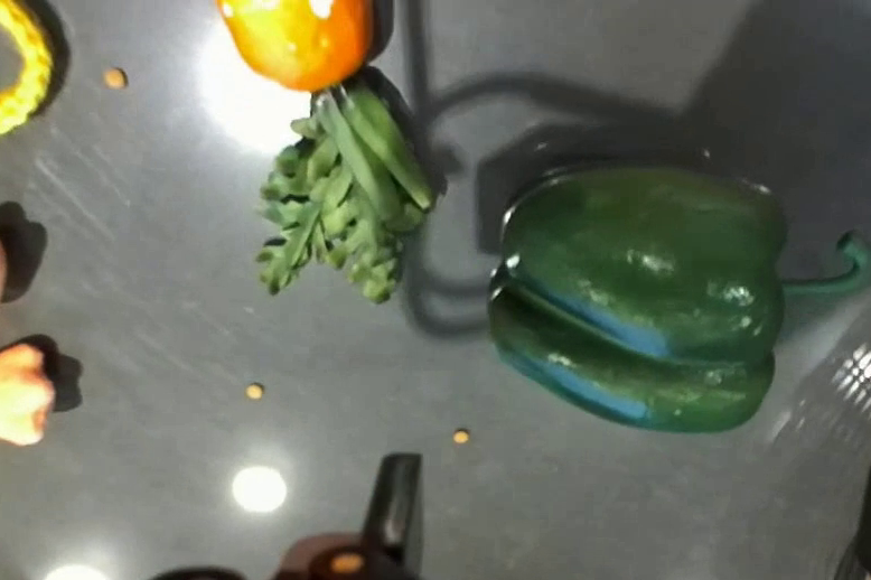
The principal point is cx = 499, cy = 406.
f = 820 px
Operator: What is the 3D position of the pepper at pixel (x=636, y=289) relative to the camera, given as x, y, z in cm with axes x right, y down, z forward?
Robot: [3.6, -2.9, 21.1]
